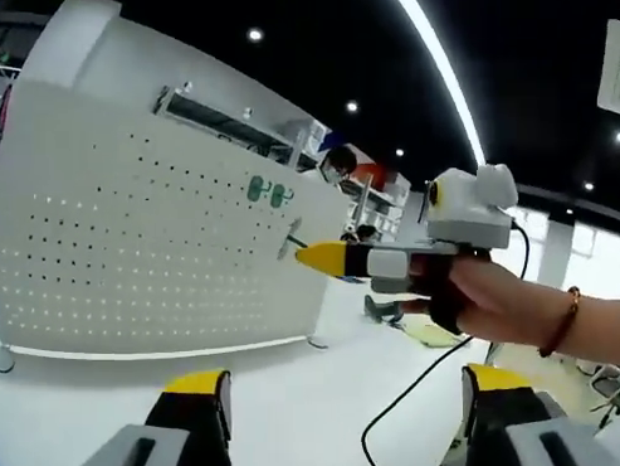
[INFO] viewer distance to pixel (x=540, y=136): 92.9 in
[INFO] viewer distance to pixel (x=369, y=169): 182.9 in
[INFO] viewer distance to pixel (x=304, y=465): 9.1 in
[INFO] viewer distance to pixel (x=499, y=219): 6.8 in
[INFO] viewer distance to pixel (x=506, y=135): 109.3 in
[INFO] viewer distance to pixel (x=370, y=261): 7.8 in
